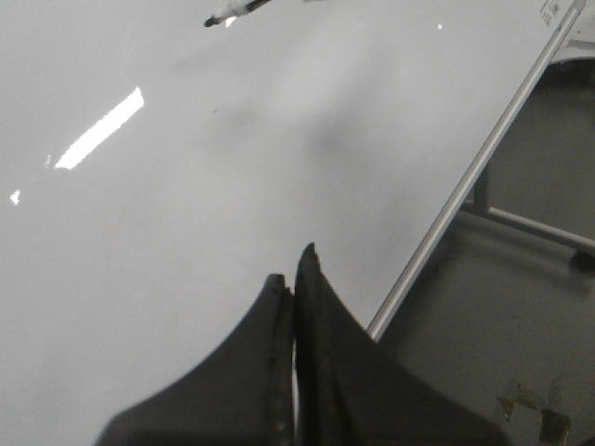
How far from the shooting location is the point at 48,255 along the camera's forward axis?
30.1 centimetres

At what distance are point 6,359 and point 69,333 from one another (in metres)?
0.037

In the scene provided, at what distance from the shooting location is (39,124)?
0.302m

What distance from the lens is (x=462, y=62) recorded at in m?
0.506

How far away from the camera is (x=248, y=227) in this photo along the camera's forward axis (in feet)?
1.223

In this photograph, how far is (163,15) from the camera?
0.345m

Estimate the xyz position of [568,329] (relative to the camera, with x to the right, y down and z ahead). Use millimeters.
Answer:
(636, 299, 1083)

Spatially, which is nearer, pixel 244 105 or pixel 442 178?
pixel 244 105

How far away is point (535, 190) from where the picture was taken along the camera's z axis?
130.6 cm

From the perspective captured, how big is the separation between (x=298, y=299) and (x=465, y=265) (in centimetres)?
124.2

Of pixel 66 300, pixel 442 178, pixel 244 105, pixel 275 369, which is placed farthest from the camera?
pixel 442 178

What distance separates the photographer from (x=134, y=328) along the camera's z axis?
0.325 meters

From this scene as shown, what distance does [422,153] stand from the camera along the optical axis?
47.2cm

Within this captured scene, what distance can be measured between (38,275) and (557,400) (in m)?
1.068

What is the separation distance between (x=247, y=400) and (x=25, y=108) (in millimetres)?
303

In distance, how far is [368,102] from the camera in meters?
0.439

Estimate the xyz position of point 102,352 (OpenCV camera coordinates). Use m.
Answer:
(-0.134, 0.103, 0.314)

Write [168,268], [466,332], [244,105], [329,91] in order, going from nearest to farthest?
[168,268] → [244,105] → [329,91] → [466,332]

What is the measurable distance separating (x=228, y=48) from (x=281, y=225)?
0.151 meters

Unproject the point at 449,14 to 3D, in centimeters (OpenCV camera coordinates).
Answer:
(16.4, -20.4, 49.8)

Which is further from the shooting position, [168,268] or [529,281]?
[529,281]

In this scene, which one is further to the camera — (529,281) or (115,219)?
(529,281)

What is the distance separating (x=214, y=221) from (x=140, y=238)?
0.185 feet
